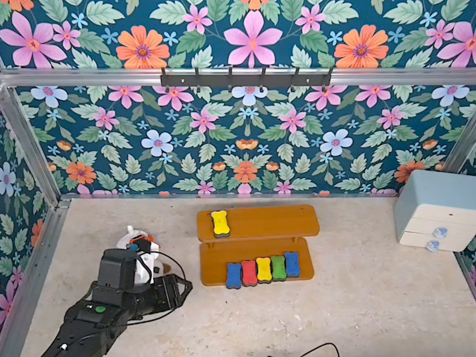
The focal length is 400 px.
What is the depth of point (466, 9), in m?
0.849
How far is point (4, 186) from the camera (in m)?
1.024
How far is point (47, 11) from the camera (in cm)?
85.1
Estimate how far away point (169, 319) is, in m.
0.982
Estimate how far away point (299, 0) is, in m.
0.835
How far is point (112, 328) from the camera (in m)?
0.613
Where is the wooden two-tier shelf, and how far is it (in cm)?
(271, 245), 109.1 cm
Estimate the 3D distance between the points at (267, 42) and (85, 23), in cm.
40.2
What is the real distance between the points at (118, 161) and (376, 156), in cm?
75.1
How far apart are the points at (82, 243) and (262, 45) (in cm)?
70.1
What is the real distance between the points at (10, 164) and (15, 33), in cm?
32.9
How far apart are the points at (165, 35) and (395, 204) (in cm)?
78.9
